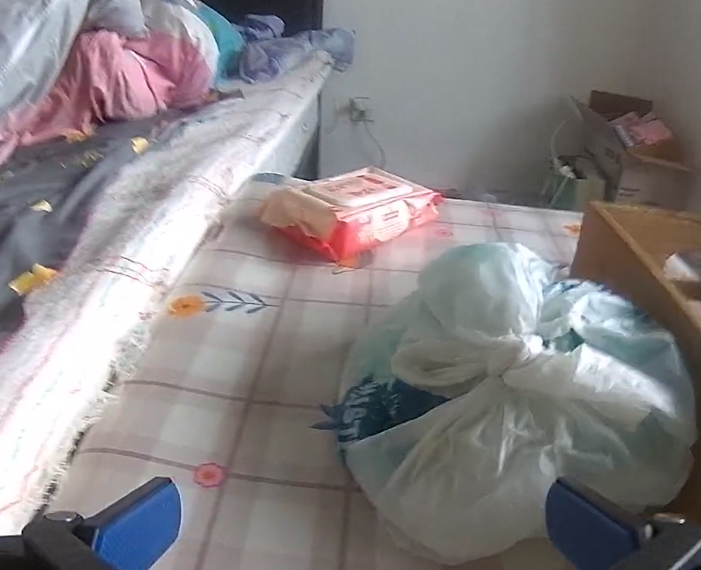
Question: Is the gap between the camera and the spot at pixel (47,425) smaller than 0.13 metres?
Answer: no

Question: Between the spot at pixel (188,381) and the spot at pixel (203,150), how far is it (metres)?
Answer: They're about 0.502 metres apart.

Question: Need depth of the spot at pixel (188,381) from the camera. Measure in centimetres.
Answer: The spot at pixel (188,381) sits about 42.2 centimetres away.

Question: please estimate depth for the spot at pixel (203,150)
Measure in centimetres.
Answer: Close to 82.8 centimetres.

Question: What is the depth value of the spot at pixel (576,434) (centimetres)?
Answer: It's roughly 28.2 centimetres from the lens.

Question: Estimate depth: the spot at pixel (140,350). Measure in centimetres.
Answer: 43.1 centimetres.

